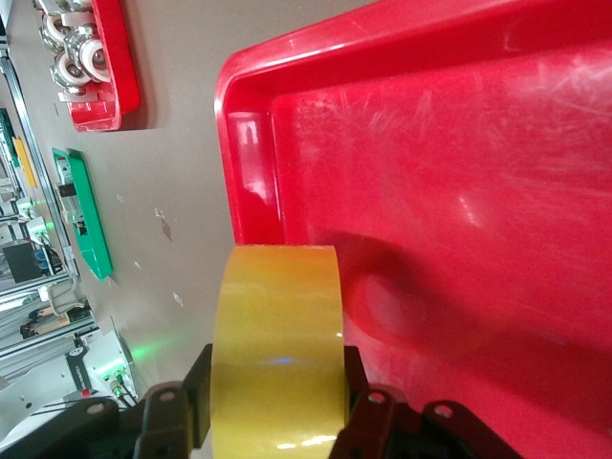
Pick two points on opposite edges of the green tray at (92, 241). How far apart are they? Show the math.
True size ≈ 31.3 cm
Opposite edges: (67, 152), (102, 279)
Size in the image = √((102 - 67)² + (279 - 152)²) = 132 px
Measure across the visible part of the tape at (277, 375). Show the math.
True size ≈ 4.8 cm
Opposite edges: (212, 352), (342, 352)
Size in the image = 342 - 212 = 130 px
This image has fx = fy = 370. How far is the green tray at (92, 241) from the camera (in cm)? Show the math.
Depth = focal length · true size / size in the image = 370 · 31.3 / 132 = 87.7 cm
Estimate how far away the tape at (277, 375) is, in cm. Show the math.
Depth = focal length · true size / size in the image = 370 · 4.8 / 130 = 13.7 cm
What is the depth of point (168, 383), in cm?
12.4
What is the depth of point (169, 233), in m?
0.487
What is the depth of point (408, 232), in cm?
18.3
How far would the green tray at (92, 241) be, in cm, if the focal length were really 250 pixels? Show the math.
Depth = focal length · true size / size in the image = 250 · 31.3 / 132 = 59.3 cm
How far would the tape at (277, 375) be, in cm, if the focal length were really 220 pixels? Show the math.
Depth = focal length · true size / size in the image = 220 · 4.8 / 130 = 8.1 cm
